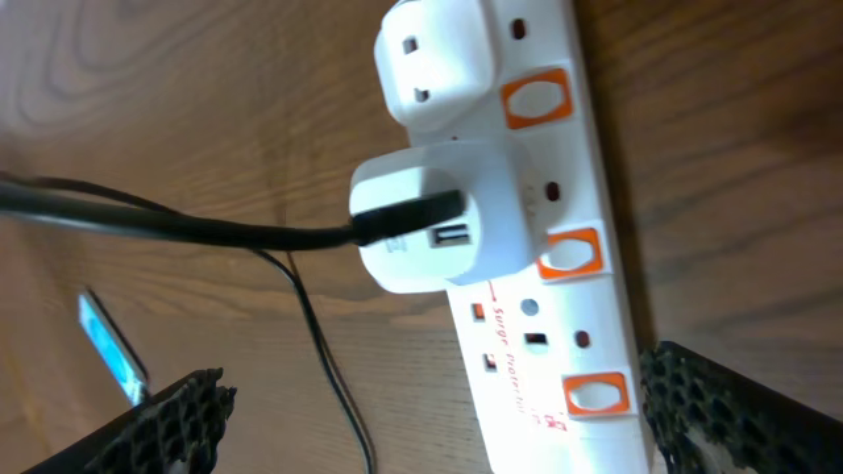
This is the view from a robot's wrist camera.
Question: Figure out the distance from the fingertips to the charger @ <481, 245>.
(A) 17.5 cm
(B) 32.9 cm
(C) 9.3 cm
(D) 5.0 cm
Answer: (D) 5.0 cm

